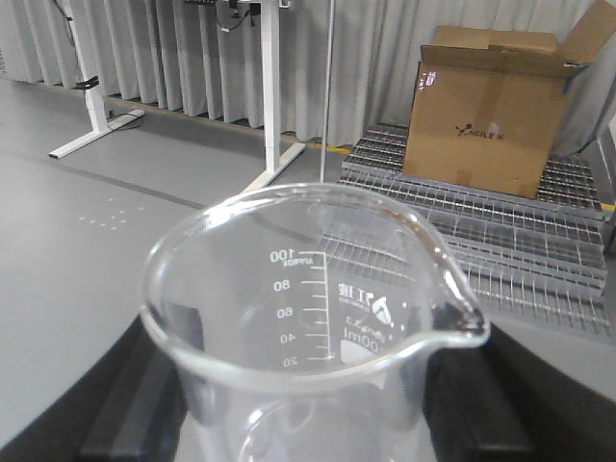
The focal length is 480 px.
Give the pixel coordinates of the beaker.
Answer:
(308, 319)

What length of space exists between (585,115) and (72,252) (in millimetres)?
2144

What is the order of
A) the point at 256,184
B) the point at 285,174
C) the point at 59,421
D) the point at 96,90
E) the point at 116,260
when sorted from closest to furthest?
the point at 59,421
the point at 116,260
the point at 256,184
the point at 285,174
the point at 96,90

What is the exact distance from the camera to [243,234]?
5.01 inches

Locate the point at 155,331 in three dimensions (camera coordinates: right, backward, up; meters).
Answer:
(-0.032, -0.100, -0.025)

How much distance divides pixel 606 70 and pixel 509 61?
75.1 centimetres

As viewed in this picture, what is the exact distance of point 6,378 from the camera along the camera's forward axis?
1.286 m

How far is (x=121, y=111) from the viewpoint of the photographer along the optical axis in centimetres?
283.1

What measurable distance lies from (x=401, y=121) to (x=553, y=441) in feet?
8.131

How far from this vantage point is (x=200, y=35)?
252.1cm

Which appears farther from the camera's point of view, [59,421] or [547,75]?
[547,75]

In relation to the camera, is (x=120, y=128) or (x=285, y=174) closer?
(x=285, y=174)

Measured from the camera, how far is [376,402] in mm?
98

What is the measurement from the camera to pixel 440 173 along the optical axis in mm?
1814

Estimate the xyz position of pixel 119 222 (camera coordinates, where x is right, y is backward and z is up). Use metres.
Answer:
(-0.748, -1.911, -0.036)

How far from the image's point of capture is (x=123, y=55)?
282.4cm

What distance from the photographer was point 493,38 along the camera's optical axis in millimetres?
1985

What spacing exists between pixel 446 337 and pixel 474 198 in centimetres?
180.7
